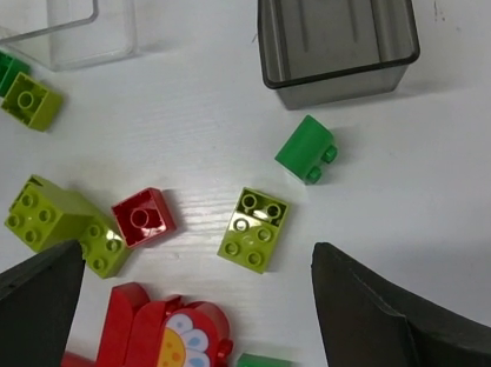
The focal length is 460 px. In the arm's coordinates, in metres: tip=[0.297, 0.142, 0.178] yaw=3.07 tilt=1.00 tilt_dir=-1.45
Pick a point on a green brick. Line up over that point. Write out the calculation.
Green brick: at (258, 218)
Where the gripper would land: (273, 247)
Error right in the image ≈ -0.009 m
Error up in the image ≈ 0.017 m
Image right, in the arm's axes = (cos(yaw), sin(yaw)) = (cos(3.07), sin(3.07)) = (-0.997, 0.072)
Image up, in the arm's axes = (-sin(yaw), cos(yaw)) = (-0.072, -0.997)
Move = error right * image right + error up * image up = -0.009 * (-0.997, 0.072) + 0.017 * (-0.072, -0.997) = (0.008, -0.018) m
Target = tip + move = (0.297, 0.142) + (0.008, -0.018) = (0.305, 0.124) m
Distance to move = sqrt(0.008^2 + (-0.018)^2) = 0.01970 m
Already lined up (within 0.02 m)? 0.01970 < 0.02, so yes
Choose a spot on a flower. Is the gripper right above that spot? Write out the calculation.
Flower: at (183, 359)
Where the gripper would land: (273, 247)
Error right in the image ≈ -0.055 m
Error up in the image ≈ -0.069 m
Image right, in the arm's axes = (cos(yaw), sin(yaw)) = (cos(3.07), sin(3.07)) = (-0.997, 0.072)
Image up, in the arm's axes = (-sin(yaw), cos(yaw)) = (-0.072, -0.997)
Move = error right * image right + error up * image up = -0.055 * (-0.997, 0.072) + (-0.069) * (-0.072, -0.997) = (0.060, 0.065) m
Target = tip + move = (0.297, 0.142) + (0.060, 0.065) = (0.357, 0.207) m
Distance to move = sqrt(0.060^2 + 0.065^2) = 0.088 m
Lined up (within 0.02 m)? 0.088 >= 0.02, so no
